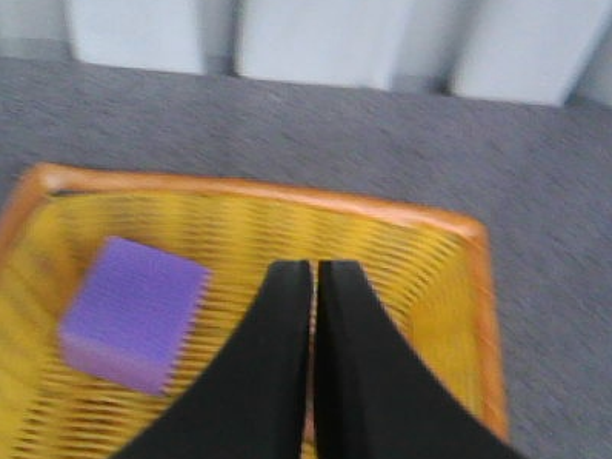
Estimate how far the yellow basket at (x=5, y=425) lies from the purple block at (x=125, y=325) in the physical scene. 83 mm.
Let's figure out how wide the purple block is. 60 mm.
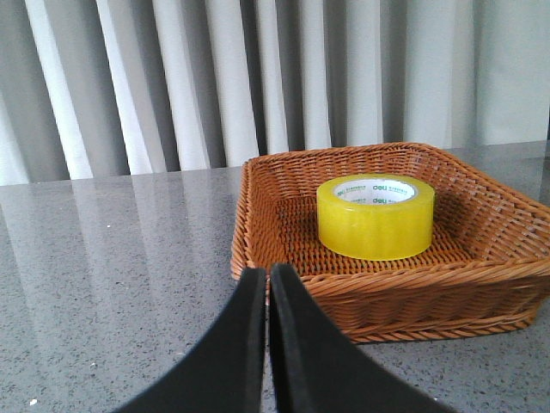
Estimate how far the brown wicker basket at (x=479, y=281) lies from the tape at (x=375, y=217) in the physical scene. 125 mm.
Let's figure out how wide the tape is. 106 mm.
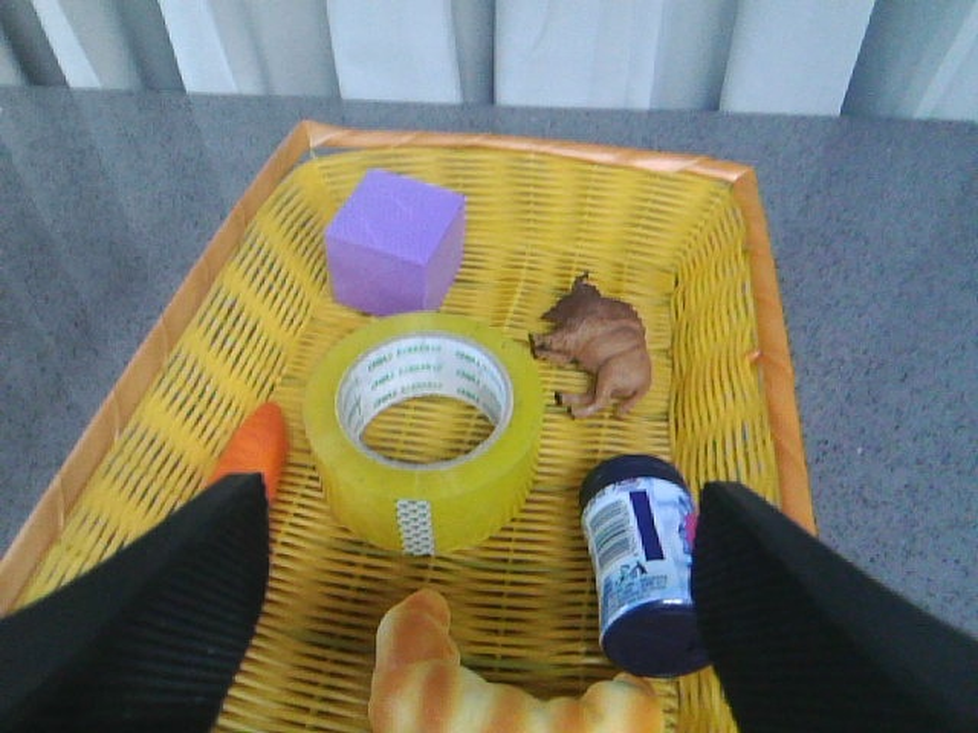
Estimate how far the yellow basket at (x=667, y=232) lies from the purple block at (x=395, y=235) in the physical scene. 175 mm.
